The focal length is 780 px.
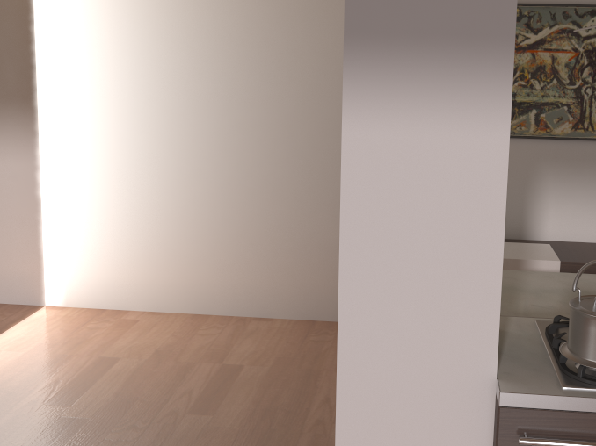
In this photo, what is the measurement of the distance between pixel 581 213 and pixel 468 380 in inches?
120

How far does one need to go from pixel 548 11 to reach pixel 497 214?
3042mm

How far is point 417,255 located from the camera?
6.22ft

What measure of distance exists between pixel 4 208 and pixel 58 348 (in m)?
1.19

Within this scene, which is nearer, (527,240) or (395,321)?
(395,321)

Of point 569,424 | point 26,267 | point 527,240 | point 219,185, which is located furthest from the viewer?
point 26,267

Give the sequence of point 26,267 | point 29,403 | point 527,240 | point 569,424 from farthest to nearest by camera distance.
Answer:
point 26,267, point 527,240, point 29,403, point 569,424

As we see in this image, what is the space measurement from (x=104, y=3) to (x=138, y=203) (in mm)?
1272

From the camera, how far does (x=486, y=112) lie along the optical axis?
180cm

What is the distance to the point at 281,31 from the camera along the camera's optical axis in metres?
4.75

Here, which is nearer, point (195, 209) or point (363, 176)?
point (363, 176)

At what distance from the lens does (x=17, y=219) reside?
5.29 meters

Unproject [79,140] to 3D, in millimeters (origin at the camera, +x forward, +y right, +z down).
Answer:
(5109, -1398, -537)

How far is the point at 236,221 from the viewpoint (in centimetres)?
504

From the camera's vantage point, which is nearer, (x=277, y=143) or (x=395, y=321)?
(x=395, y=321)

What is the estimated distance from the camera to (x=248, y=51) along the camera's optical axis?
15.8ft

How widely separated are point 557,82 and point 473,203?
9.85 ft

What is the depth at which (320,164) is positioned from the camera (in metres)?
4.88

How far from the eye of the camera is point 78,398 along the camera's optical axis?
3.98 metres

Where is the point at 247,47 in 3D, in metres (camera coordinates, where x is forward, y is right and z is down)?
(4.80, -0.31, -1.08)

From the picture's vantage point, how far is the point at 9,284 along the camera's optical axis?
17.7ft

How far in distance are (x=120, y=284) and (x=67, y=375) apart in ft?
3.57

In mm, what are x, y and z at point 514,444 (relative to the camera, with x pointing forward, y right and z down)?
(1873, 522, 534)
